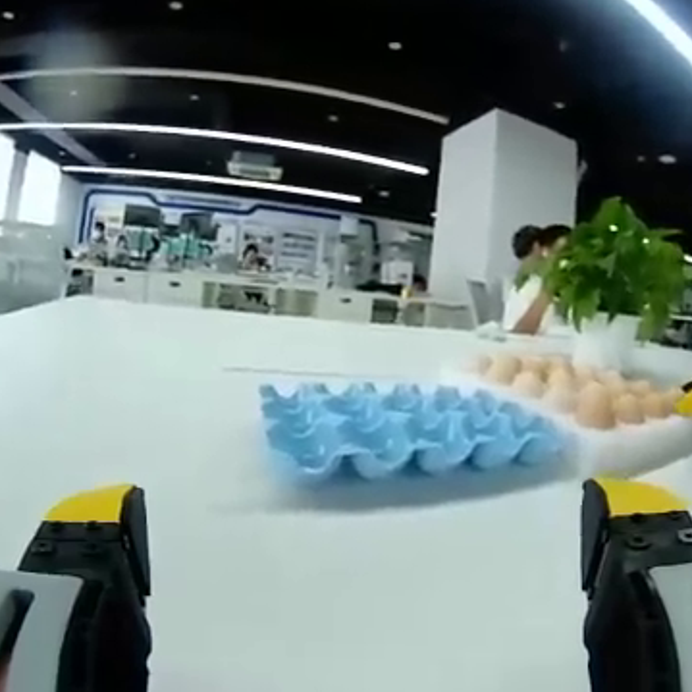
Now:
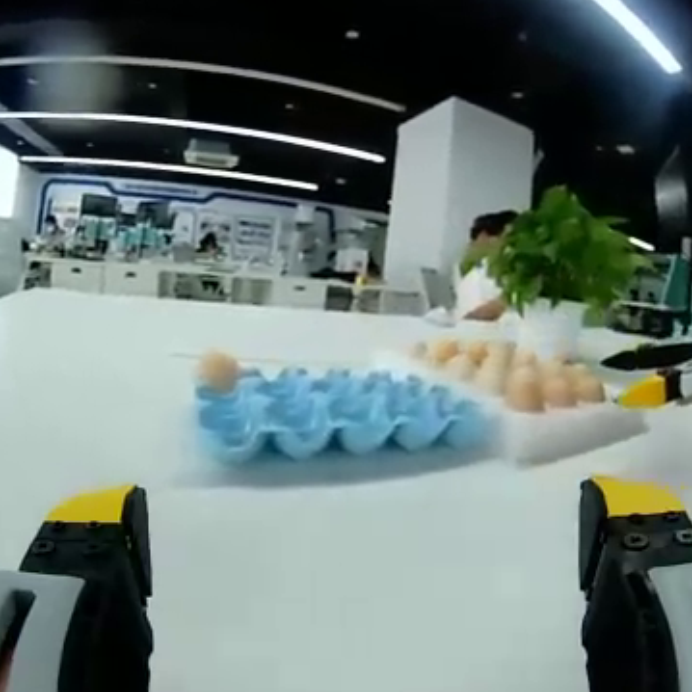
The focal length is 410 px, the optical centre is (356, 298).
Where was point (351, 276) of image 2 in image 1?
[397, 289]
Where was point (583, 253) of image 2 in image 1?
[639, 266]
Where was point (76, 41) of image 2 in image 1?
[114, 51]
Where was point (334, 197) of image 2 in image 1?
[377, 209]
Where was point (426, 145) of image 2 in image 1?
[470, 157]
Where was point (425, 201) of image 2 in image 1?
[469, 213]
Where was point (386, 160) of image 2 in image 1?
[430, 173]
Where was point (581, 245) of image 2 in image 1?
[637, 258]
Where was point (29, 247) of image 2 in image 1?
[72, 255]
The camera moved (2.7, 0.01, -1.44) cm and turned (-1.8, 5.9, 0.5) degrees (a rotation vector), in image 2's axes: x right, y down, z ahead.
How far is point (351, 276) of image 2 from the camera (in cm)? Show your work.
Match in image 1: (397, 289)
Lens distortion: small
Without the rotation = (397, 289) rotated by (1.8, -5.9, -0.5) degrees = (355, 276)
Shift in x = 355 − 351 = 4 px, too small to triangulate
Depth ≈ 347.3 cm
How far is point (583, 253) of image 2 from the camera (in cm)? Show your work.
Match in image 1: (639, 266)
Lens distortion: too large to triangulate
Depth ≈ 68.5 cm
